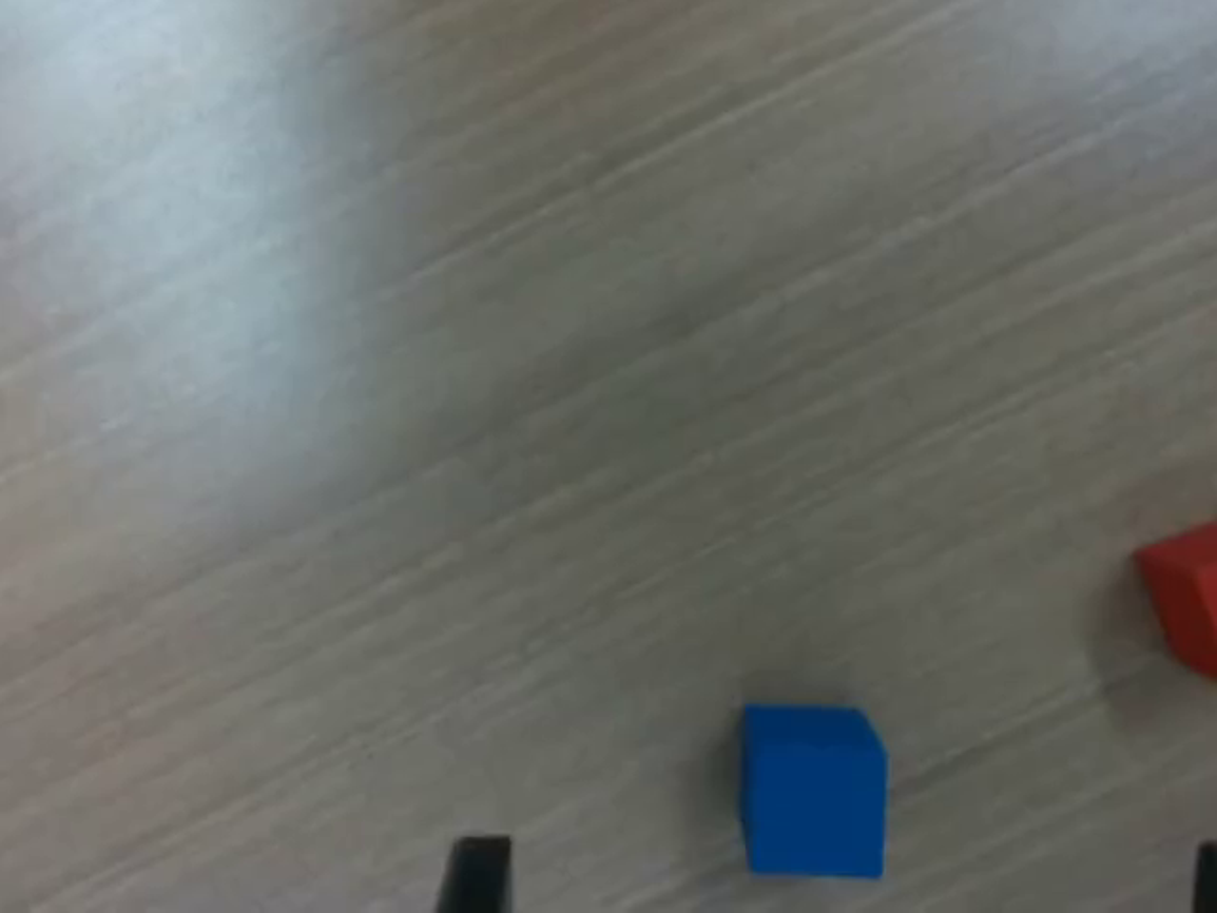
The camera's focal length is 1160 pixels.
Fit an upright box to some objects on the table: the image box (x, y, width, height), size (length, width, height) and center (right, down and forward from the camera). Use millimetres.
- blue cube: [742, 706, 146, 173]; [27, 25, 29]; [39, 65, 233] mm

